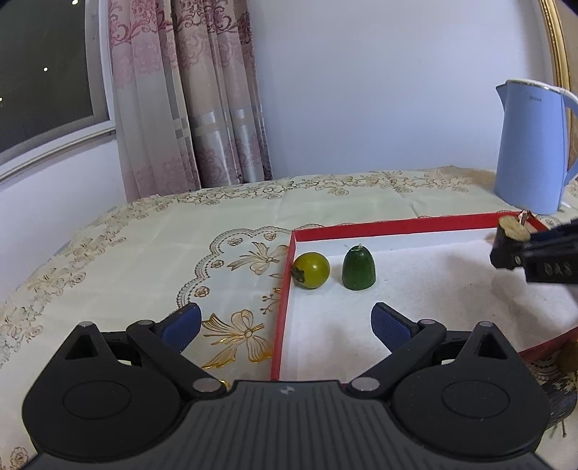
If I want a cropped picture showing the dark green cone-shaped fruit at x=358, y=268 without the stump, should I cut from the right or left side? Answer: Right.
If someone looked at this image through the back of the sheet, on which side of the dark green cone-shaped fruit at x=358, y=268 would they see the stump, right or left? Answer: Left.
